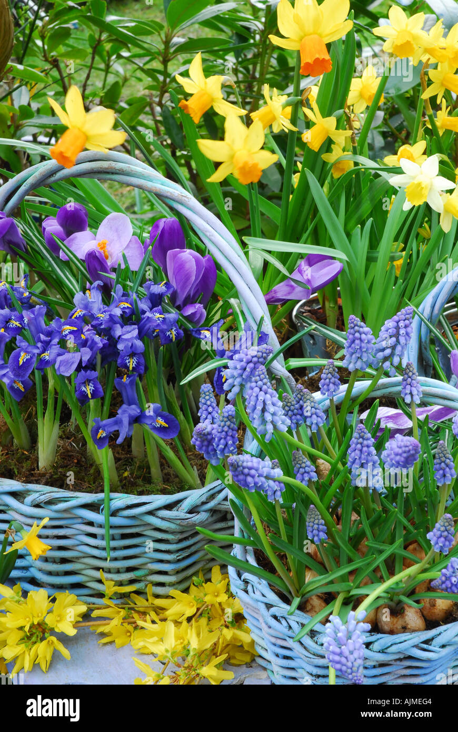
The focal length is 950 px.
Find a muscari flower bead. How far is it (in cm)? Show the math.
Location: (264, 405)
Edge pixels: (254, 369), (270, 437)
Size in pixels = √((270 − 254)² + (437 − 369)²) = 70 px
Actual size ≈ 5.2 cm
Depth = focal length × actual size / size in pixels = 950 × 5.2 / 70 = 70.6 cm
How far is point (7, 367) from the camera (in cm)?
88.5
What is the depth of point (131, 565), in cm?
89.7
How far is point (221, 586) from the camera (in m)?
0.891
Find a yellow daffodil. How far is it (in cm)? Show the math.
Location: (83, 129)
Edge pixels: (48, 100), (108, 148)
Size in pixels = √((108 − 48)² + (148 − 100)²) = 77 px
Actual size ≈ 6.1 cm
Depth = focal length × actual size / size in pixels = 950 × 6.1 / 77 = 75.3 cm
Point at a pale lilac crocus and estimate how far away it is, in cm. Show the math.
Location: (404, 420)
Edge pixels: (361, 422), (456, 412)
Size in pixels = √((456 − 361)² + (422 − 412)²) = 96 px
Actual size ≈ 8.2 cm
Depth = focal length × actual size / size in pixels = 950 × 8.2 / 96 = 81.1 cm
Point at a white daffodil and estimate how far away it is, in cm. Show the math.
Location: (422, 183)
Edge pixels: (399, 165), (442, 202)
Size in pixels = √((442 − 399)² + (202 − 165)²) = 57 px
Actual size ≈ 4.8 cm
Depth = focal length × actual size / size in pixels = 950 × 4.8 / 57 = 80.0 cm
